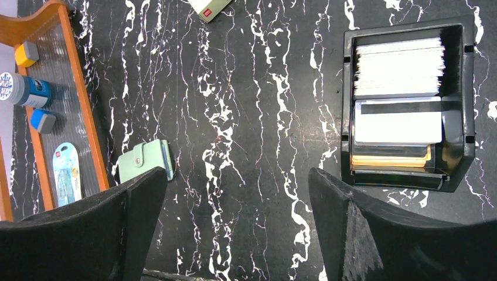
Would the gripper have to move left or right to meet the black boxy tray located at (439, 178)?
right
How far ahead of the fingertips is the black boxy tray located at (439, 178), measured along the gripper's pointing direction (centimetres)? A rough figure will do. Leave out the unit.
6
